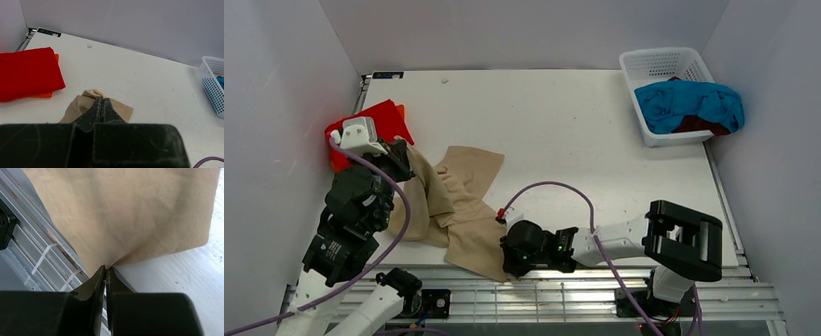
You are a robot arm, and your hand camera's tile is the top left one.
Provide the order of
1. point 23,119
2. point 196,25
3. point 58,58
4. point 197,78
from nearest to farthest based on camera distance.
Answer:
1. point 23,119
2. point 58,58
3. point 196,25
4. point 197,78

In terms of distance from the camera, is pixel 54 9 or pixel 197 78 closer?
pixel 54 9

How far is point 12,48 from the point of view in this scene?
58.9 centimetres

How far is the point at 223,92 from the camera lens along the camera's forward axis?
61.3cm

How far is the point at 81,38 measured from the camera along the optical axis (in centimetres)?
72.6

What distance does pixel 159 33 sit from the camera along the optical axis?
27.54 inches

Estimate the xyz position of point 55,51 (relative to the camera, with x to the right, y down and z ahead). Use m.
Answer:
(-0.257, -0.148, 0.628)

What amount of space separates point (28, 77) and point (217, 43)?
0.89 meters

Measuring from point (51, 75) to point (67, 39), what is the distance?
0.28 m

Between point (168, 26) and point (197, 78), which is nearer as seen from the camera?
point (168, 26)

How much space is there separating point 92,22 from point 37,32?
0.901ft

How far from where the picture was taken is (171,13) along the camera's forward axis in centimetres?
62.0

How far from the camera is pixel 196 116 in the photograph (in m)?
0.63

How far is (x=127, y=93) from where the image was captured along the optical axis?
0.60 metres

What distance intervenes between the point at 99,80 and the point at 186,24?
48.3 cm

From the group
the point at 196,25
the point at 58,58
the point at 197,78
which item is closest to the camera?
the point at 58,58

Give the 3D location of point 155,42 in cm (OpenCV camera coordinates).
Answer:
(23.0, -21.9, 74.7)

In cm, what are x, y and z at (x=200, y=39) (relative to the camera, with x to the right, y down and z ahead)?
(45.4, -22.9, 71.6)

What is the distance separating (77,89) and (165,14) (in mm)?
507

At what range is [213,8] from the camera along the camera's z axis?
0.60m

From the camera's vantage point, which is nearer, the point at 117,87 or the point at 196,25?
the point at 117,87

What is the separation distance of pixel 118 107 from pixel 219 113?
19.22 inches

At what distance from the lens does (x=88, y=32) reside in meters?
0.71
